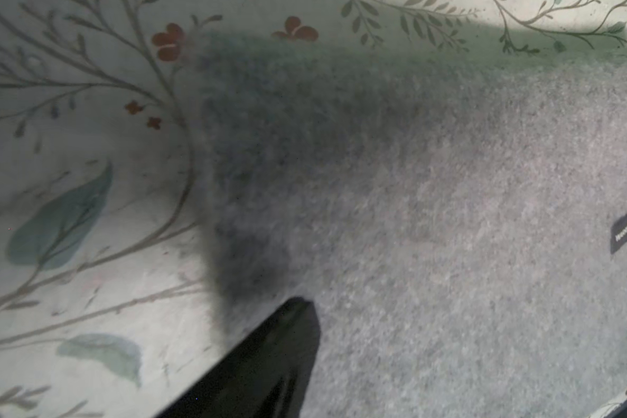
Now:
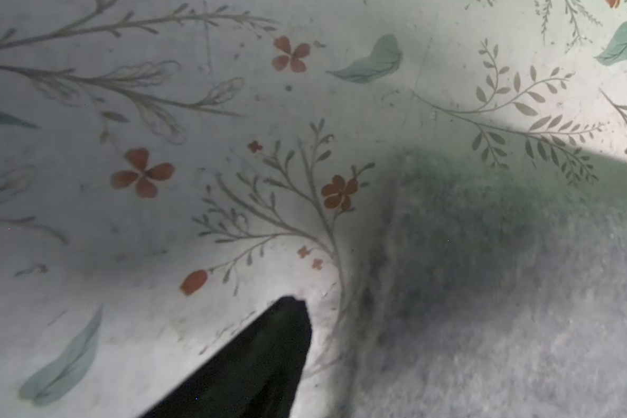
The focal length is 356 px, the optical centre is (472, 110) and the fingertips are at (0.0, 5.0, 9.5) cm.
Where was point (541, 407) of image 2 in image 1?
[418, 247]
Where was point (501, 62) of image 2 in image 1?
out of view
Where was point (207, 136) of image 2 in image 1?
out of view
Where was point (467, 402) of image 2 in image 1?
[341, 261]
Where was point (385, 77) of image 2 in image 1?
out of view
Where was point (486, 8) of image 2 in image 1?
out of view
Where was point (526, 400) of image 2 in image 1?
[402, 245]
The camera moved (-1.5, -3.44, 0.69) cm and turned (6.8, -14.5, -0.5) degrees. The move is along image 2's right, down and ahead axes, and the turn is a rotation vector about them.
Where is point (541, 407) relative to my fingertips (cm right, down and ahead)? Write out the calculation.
Same point in image 1: (418, 247)
Lens distortion: small, but non-square pixels can throw off triangulation
Depth ≈ 13.9 cm
Right of the camera ≈ 2.7 cm
Down from the camera ≈ 10.8 cm
From the fingertips = (right, down, depth) - fingertips = (2.7, 10.8, 13.9) - (0.0, 5.0, 9.5) = (2.7, 5.8, 4.4) cm
Would closing now pinch that exact spot? no
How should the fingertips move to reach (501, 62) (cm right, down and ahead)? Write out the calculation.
Same point in image 1: out of view, so can't triangulate
Depth ≈ 16.0 cm
Right of the camera = (x - centre x) · depth / focal length = (501 - 472) · 16.0 / 356 = 1.3 cm
Down from the camera = (y - centre y) · depth / focal length = (62 - 110) · 16.0 / 356 = -2.2 cm
From the fingertips = (right, down, depth) - fingertips = (1.3, -2.2, 16.0) - (0.0, 5.0, 9.5) = (1.3, -7.2, 6.5) cm
Would closing now pinch that exact spot? no
